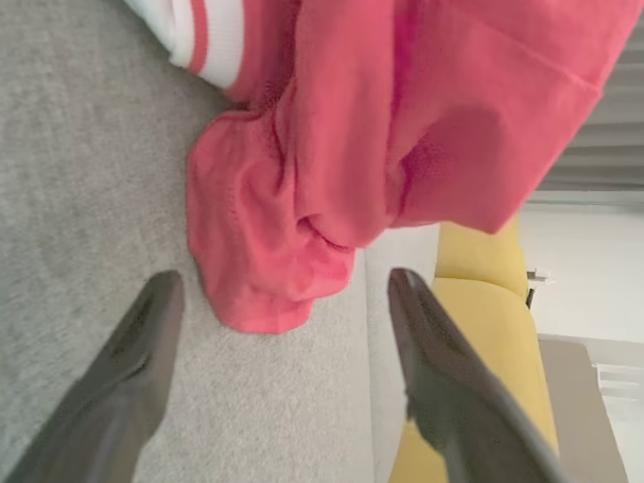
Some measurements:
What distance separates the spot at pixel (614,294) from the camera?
Roughly 2.24 meters from the viewpoint.
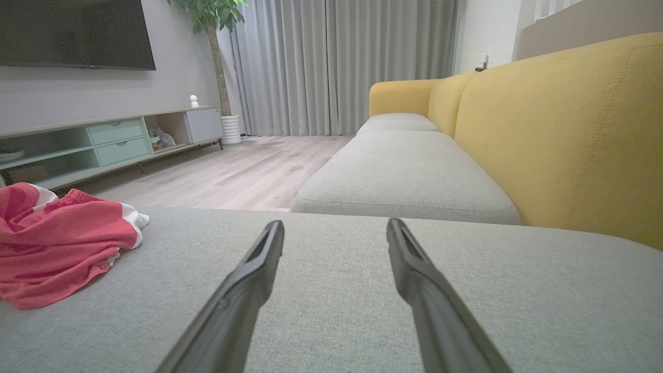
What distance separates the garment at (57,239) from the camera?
Roughly 0.30 meters from the viewpoint.
